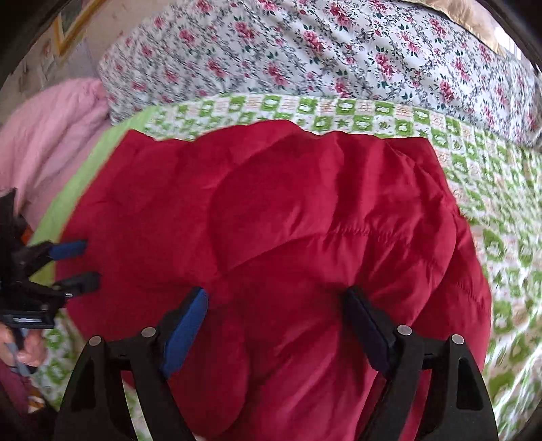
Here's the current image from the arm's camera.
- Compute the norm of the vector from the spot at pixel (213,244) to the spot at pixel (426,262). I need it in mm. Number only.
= 143
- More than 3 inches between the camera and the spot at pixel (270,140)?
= Yes
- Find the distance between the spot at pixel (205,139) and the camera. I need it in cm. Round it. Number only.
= 21
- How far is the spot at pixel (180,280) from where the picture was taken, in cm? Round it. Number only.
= 13
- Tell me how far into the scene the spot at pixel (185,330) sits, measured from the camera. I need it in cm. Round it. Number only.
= 8
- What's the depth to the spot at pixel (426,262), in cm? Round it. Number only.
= 11
